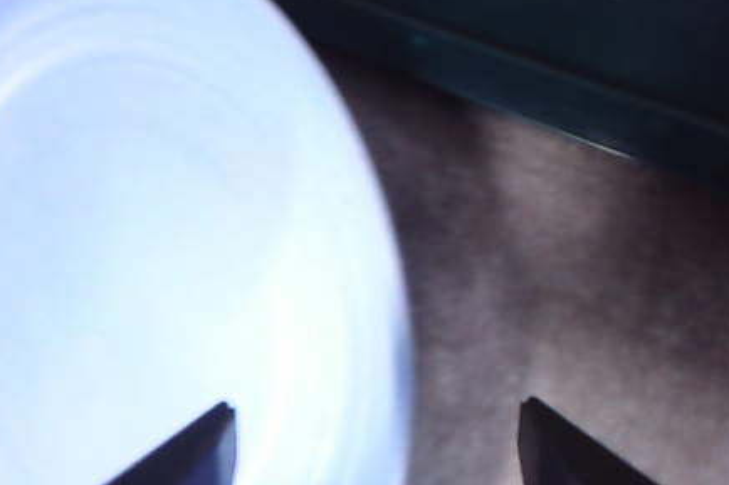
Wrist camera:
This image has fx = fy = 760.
Alignment to the plate @ (110,224), two components please: lateral and vertical. I need it in inches.
Answer:
left: 2.8, then up: 0.2
Estimate how much forward motion is left before the fingertips draw even with the plate @ (110,224). I need it in inches. Digits only.
Answer:
3.3
